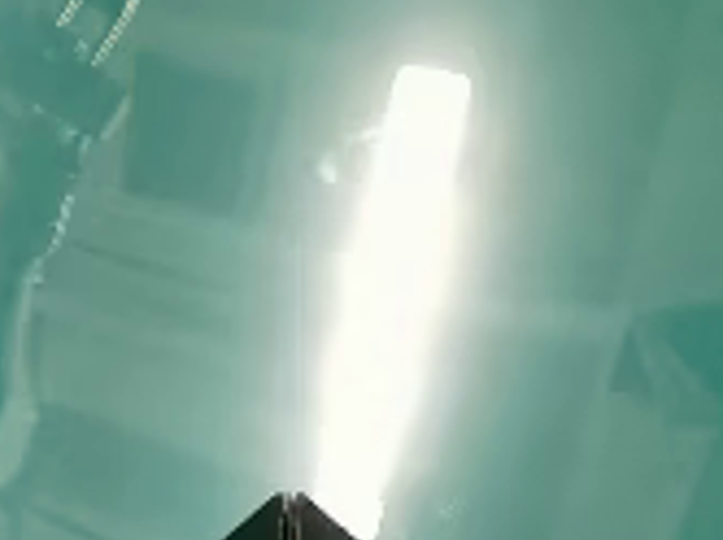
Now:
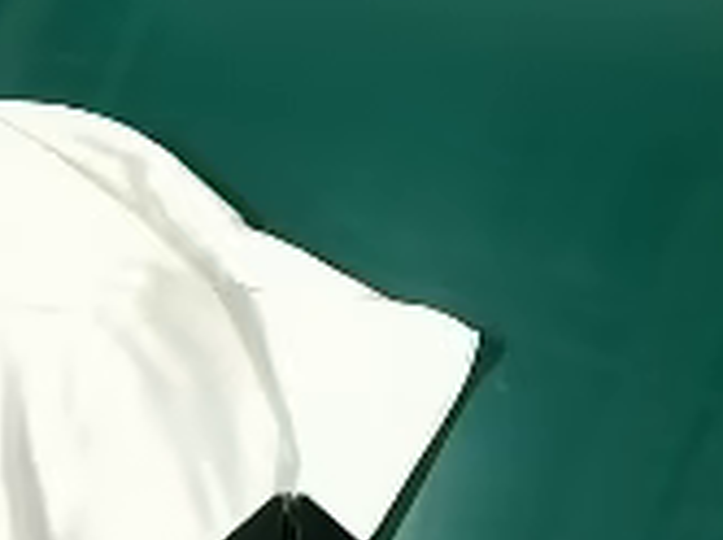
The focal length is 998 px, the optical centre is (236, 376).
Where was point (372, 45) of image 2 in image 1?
out of view
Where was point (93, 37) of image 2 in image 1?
out of view
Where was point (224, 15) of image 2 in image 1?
out of view
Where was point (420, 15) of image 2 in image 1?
out of view
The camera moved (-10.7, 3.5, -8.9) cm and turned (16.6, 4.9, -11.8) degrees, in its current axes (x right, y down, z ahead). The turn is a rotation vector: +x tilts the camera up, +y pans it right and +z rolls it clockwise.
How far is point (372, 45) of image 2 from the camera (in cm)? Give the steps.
In image 1: out of view, so can't triangulate
Estimated depth ≈ 47.6 cm
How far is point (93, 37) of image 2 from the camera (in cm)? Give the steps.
In image 1: out of view, so can't triangulate
Estimated depth ≈ 54.1 cm
